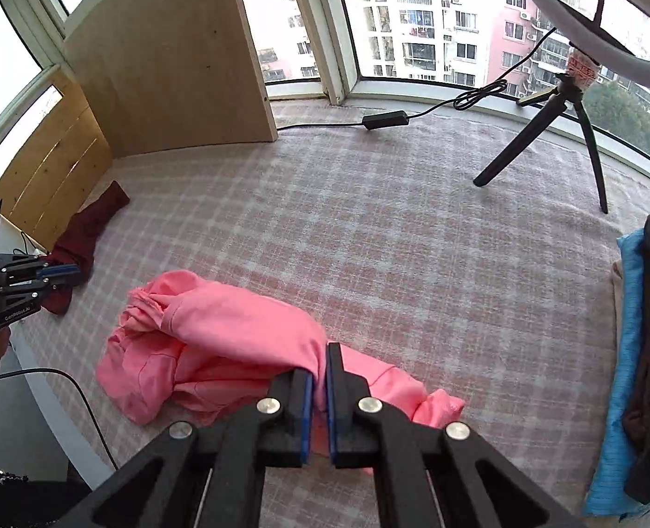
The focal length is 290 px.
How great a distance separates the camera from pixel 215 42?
30.8cm

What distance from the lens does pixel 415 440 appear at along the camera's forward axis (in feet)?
0.196

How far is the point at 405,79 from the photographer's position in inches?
16.92

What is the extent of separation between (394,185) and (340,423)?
30.1 centimetres

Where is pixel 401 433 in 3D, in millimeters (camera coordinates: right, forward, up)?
(20, 63, -44)

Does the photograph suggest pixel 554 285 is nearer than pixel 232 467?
No

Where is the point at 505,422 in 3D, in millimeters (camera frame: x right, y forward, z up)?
(158, 182, -135)

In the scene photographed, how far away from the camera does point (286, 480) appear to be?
182 mm

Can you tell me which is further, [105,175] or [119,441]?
[105,175]

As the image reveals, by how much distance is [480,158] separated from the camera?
1.066 feet

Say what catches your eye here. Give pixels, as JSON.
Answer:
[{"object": "pink garment", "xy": [225, 331]}]

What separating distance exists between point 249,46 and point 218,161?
0.199 metres

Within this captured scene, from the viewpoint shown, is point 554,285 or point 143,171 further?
point 143,171

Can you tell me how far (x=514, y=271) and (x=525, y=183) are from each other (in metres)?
0.139

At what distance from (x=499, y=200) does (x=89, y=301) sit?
61.9cm

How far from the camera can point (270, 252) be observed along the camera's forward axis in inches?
12.35

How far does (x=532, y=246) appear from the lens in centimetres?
25.2

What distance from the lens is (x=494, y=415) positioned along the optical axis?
188 millimetres
